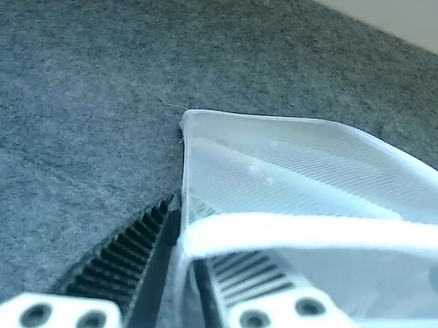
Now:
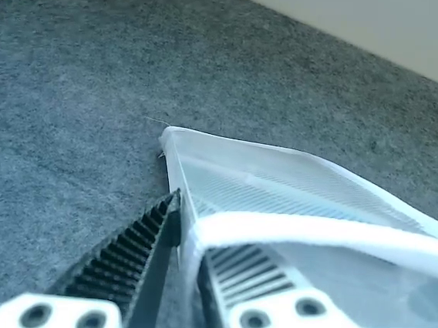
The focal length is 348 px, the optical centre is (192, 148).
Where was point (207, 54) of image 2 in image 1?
[202, 34]
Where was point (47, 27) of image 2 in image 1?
[30, 7]
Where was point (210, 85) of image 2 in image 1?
[206, 68]
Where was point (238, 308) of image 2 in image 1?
on the gripper
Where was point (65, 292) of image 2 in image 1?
on the gripper
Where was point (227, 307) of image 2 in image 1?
on the gripper
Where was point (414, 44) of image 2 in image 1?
[424, 19]
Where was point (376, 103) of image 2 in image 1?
[383, 84]
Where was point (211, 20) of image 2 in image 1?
out of view
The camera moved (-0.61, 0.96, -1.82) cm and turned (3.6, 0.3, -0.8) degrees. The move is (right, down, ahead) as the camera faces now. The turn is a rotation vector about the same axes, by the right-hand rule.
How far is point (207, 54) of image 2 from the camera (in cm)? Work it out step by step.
Same point in image 1: (202, 34)
Lens distortion: small
Without the rotation = (202, 34) rotated by (-3.6, -0.3, 0.8) degrees = (201, 58)
Shift in x = 201 - 207 = -6 px, too small to triangulate
Estimated depth ~ 41.1 cm
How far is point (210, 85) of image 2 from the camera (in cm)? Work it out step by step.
Same point in image 1: (206, 68)
Lens distortion: small
Without the rotation = (206, 68) rotated by (-3.6, -0.3, 0.8) degrees = (205, 91)
Shift in y = 91 - 85 = 6 px, too small to triangulate
Estimated depth ~ 38.3 cm
